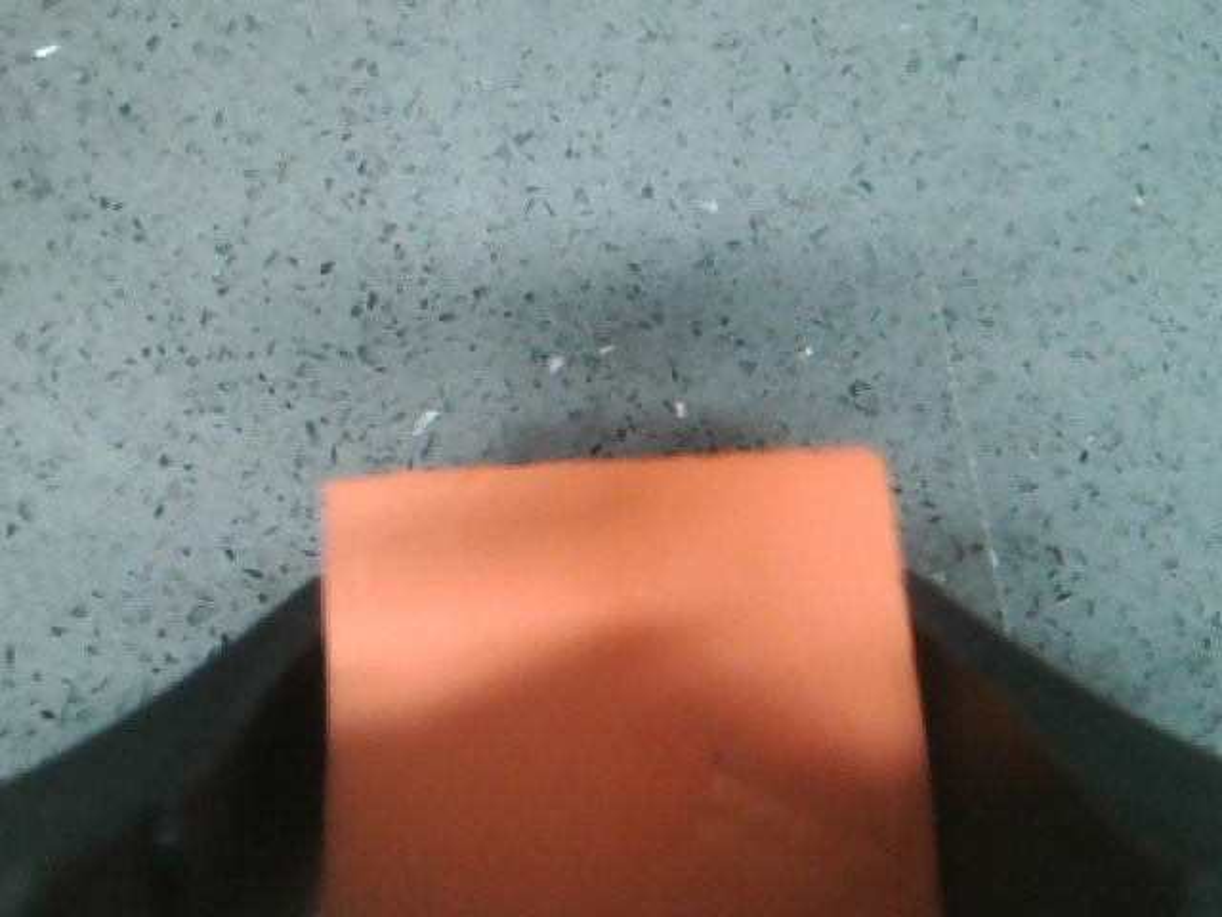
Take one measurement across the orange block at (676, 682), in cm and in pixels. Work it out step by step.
Real size ≈ 5.8 cm
Edge pixels: (329, 682), (915, 682)
Size in the image = 915 − 329 = 586 px
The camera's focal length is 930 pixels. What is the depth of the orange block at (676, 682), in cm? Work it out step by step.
Depth = focal length × real size / size in the image = 930 × 5.8 / 586 = 9.2 cm
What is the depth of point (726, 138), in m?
0.18
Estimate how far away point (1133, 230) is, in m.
0.18
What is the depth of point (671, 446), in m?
0.16
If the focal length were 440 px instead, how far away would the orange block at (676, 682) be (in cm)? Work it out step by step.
Depth = focal length × real size / size in the image = 440 × 5.8 / 586 = 4.4 cm
